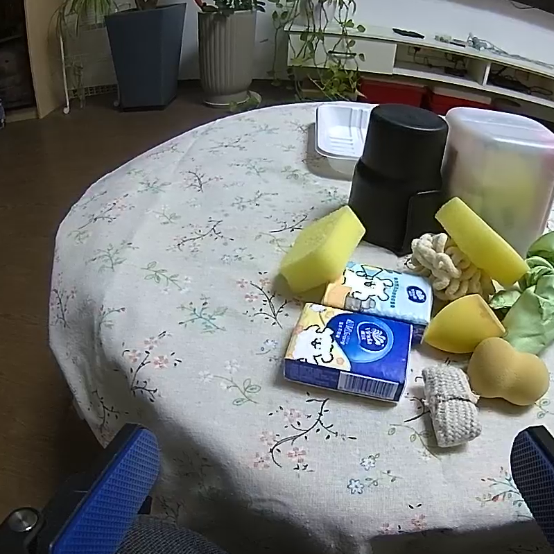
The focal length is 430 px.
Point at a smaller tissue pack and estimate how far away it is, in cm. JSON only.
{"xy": [382, 298], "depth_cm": 29.7}
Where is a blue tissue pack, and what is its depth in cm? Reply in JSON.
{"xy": [350, 353], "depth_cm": 25.9}
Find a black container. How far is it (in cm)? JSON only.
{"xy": [395, 172], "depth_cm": 34.6}
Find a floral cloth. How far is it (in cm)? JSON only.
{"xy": [197, 279], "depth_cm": 33.1}
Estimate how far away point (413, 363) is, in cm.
29.3
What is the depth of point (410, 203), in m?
0.35
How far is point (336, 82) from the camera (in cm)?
178.3
